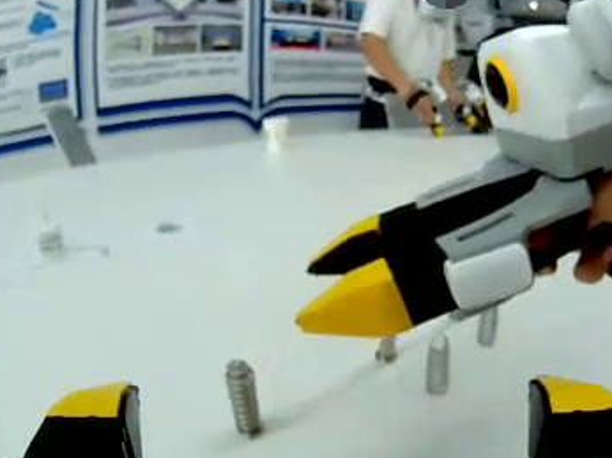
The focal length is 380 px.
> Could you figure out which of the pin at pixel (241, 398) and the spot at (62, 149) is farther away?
the spot at (62, 149)
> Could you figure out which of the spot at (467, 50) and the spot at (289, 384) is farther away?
the spot at (467, 50)
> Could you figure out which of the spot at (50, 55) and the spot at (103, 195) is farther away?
the spot at (50, 55)
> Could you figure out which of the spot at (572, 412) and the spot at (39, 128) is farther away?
the spot at (39, 128)
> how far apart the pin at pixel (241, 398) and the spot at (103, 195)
61.6 centimeters
